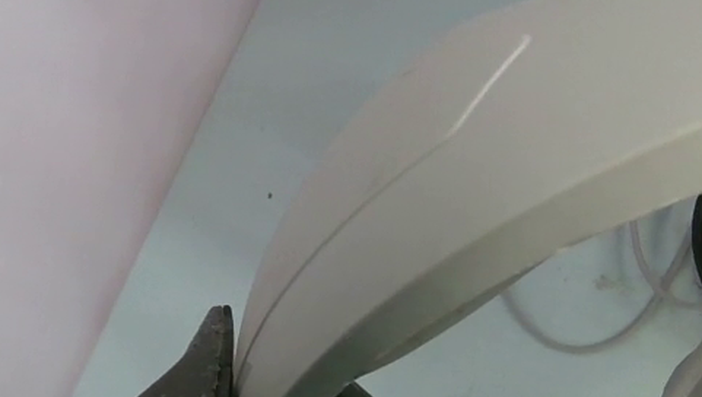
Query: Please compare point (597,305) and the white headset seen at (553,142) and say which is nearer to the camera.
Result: The white headset seen at (553,142).
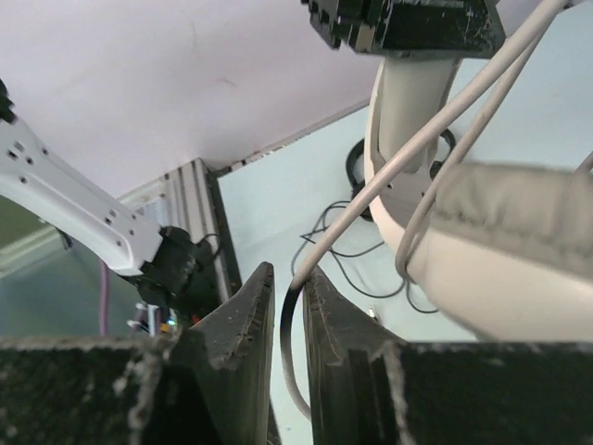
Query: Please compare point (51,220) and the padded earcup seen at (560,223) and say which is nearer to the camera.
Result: The padded earcup seen at (560,223).
